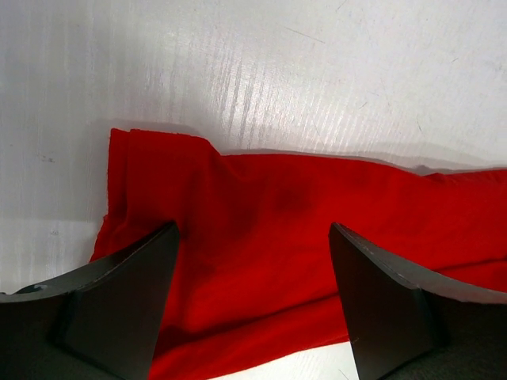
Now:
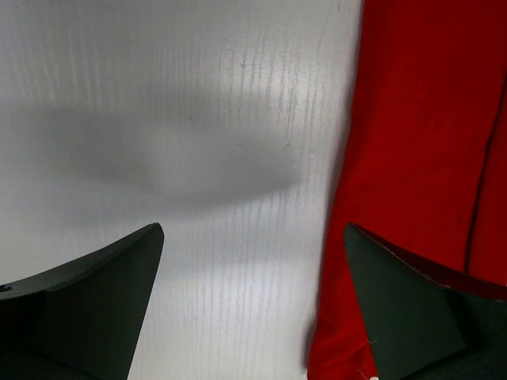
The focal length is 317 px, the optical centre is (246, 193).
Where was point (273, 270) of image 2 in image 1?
hidden
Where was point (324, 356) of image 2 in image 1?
out of view
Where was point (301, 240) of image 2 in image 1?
hidden
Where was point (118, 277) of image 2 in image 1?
on the gripper
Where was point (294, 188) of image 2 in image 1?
hidden
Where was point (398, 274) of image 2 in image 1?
on the gripper
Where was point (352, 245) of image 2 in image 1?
on the gripper
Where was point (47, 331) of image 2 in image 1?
on the gripper
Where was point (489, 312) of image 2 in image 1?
on the gripper
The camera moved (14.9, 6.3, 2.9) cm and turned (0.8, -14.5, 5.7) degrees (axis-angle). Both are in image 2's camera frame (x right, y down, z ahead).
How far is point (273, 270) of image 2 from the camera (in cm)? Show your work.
Same point in image 1: hidden, so can't triangulate
Estimated depth ≈ 19.8 cm
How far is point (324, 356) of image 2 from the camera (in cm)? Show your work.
Same point in image 1: out of view, so can't triangulate
Estimated depth ≈ 22.0 cm
